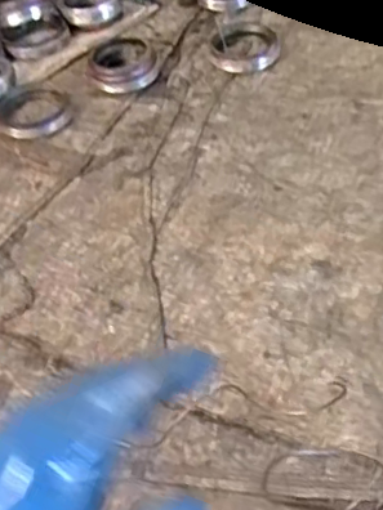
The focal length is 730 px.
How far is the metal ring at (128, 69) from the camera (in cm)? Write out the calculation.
Edge pixels: (88, 66), (160, 66)
Real size ≈ 15.6 cm
Apparent size = 160 − 88 = 72 px
Depth = focal length × real size / apparent size = 730 × 15.6 / 72 = 158.2 cm
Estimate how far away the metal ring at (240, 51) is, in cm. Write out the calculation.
Edge pixels: (208, 48), (281, 48)
Real size ≈ 16.0 cm
Apparent size = 281 − 208 = 73 px
Depth = focal length × real size / apparent size = 730 × 16.0 / 73 = 160.0 cm
